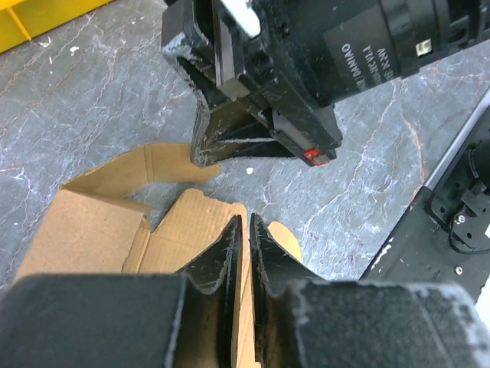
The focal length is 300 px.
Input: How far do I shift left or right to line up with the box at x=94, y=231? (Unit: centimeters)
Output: 8.1 cm left
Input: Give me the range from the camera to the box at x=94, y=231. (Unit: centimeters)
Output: 16.1 cm
